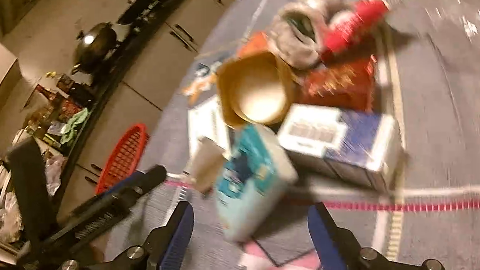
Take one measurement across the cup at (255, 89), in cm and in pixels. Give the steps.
True span ≈ 7.1 cm
Opposite edges: (219, 98), (295, 80)
Span in pixels = √((295 − 219)² + (98 − 80)²) = 78 px
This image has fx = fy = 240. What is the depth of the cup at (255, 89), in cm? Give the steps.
Distance = focal length × true span / span in pixels = 240 × 7.1 / 78 = 21.8 cm
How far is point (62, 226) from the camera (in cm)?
14.1
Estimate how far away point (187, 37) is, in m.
1.117
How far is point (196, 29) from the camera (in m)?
1.163
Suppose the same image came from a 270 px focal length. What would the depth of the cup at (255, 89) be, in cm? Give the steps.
Distance = focal length × true span / span in pixels = 270 × 7.1 / 78 = 24.6 cm
